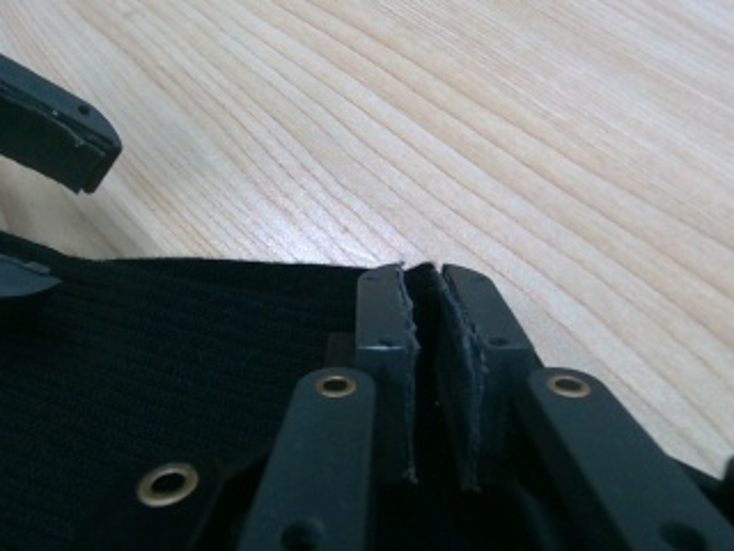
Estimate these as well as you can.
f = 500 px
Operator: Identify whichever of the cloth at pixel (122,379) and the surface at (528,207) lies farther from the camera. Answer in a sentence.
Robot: The surface at (528,207) lies farther out.
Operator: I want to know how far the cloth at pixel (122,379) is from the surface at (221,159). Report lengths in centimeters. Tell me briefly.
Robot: Straight line: 8.9 cm.
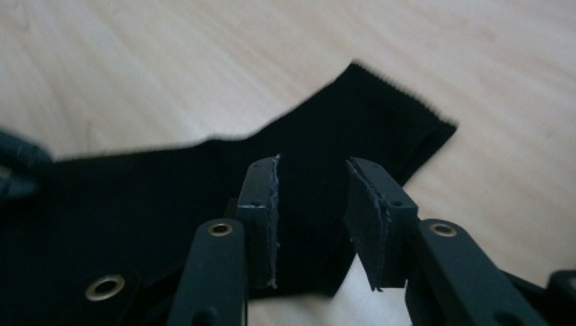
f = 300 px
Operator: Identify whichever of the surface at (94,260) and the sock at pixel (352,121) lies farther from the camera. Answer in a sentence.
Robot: The sock at pixel (352,121) lies farther out.
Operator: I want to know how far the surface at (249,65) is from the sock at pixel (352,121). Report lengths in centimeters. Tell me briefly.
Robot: Straight line: 9.1 cm.
